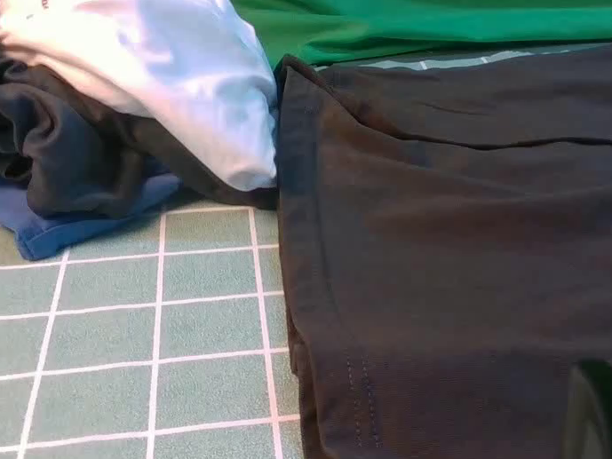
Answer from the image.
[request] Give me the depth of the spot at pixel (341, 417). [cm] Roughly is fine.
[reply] Its depth is about 31 centimetres.
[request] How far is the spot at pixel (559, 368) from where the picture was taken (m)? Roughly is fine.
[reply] Roughly 0.33 metres from the viewpoint.
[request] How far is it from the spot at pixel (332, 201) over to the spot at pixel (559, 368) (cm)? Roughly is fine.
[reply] Around 15 centimetres.
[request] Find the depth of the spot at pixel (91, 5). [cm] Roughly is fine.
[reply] I'd estimate 42 centimetres.
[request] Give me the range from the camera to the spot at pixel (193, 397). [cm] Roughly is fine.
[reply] Looks like 33 centimetres.
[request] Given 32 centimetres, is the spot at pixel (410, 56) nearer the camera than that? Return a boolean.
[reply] false
